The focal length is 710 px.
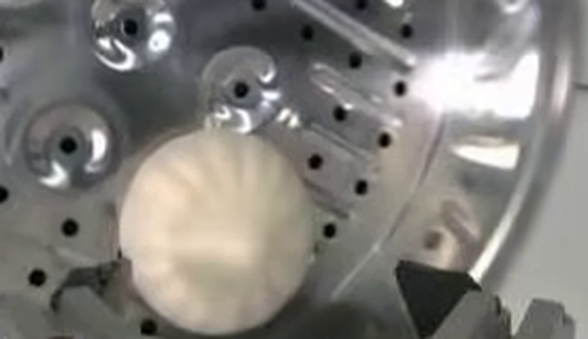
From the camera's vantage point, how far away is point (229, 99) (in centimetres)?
29.0

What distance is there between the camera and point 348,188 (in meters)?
0.31

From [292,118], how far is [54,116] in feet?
0.32

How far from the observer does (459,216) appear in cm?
29.4

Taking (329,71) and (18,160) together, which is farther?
(329,71)

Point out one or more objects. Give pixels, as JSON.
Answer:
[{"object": "bun", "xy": [216, 233]}]

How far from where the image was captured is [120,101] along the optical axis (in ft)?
0.91

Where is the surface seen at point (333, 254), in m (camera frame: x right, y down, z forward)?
(0.016, 0.035, 0.303)

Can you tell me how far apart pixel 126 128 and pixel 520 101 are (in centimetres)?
15.6

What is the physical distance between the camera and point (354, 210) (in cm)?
30.7

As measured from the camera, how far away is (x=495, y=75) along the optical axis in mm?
292

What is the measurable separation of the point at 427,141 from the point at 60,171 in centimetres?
15.3

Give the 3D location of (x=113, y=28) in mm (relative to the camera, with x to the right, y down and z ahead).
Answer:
(-72, -56, 272)

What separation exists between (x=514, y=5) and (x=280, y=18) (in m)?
0.09

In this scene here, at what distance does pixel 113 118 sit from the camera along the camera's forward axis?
0.28 metres

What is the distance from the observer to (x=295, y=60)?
298mm
